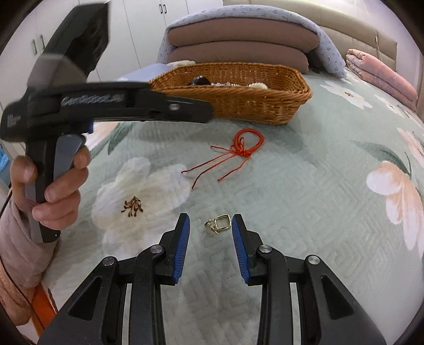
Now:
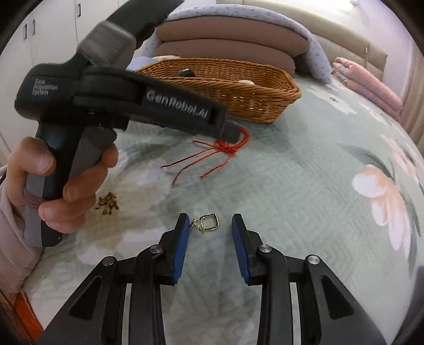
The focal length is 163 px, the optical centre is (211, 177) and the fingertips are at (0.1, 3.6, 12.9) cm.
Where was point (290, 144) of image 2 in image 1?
[304, 144]
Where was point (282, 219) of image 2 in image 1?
[293, 218]
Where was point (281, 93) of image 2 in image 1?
[291, 95]
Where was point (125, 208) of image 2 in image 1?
[149, 210]
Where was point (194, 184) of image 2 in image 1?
[212, 187]
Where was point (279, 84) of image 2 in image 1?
[291, 84]
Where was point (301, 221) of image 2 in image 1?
[312, 220]
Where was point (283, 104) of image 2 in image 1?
[295, 106]
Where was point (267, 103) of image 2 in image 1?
[279, 105]
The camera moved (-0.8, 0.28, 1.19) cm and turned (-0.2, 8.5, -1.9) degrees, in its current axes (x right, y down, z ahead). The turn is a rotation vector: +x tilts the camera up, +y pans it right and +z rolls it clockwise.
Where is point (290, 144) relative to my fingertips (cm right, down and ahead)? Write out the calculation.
Same point in image 1: (304, 144)
Lens distortion: too large to triangulate
Depth ≈ 19.4 cm
Right of the camera ≈ 10.4 cm
Down from the camera ≈ -4.2 cm
Offset = (right, down, depth) − fingertips = (10.4, -4.2, 19.4) − (0.1, 3.6, 12.9) = (10.3, -7.8, 6.5) cm
Between the fingers? no
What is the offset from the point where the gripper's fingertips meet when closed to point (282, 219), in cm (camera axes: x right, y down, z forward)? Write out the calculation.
Same point in image 1: (293, 218)
Lens distortion: too large to triangulate
Depth ≈ 12.8 cm
Right of the camera ≈ 6.1 cm
Down from the camera ≈ 3.6 cm
Offset = (right, down, depth) − fingertips = (6.1, 3.6, 12.8) − (0.1, 3.6, 12.9) = (6.0, 0.0, -0.1) cm
Between the fingers? no
